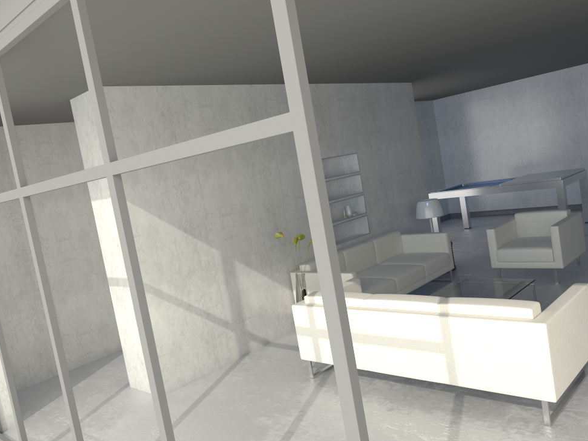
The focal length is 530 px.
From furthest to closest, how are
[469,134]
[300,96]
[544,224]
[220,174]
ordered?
[469,134]
[544,224]
[220,174]
[300,96]

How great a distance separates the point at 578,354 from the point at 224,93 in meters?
3.56

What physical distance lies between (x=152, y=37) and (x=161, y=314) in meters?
2.26

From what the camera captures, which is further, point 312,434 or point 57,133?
point 57,133

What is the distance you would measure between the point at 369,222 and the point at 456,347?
11.1 feet

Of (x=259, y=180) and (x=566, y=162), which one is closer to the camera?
(x=259, y=180)

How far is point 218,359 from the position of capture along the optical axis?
476 cm

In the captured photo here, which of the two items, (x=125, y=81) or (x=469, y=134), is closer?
(x=125, y=81)

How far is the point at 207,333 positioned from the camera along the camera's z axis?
15.4ft

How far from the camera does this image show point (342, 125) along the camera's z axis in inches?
246

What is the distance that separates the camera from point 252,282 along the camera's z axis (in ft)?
16.8

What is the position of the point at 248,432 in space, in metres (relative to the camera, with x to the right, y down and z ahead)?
(-0.30, 1.37, 3.46)

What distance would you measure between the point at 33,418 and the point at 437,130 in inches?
362

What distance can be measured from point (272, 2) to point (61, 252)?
479 centimetres

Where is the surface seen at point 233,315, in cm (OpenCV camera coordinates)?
(-55, 88, 491)

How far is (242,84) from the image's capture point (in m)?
5.16

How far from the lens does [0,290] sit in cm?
502

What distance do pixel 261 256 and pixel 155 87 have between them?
6.04ft

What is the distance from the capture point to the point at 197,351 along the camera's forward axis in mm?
4612

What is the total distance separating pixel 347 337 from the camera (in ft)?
4.64

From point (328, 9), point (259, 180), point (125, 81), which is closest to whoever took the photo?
point (328, 9)

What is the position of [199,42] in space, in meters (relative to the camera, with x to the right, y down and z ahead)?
(-0.59, -1.12, 3.35)

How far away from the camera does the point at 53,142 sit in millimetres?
5451
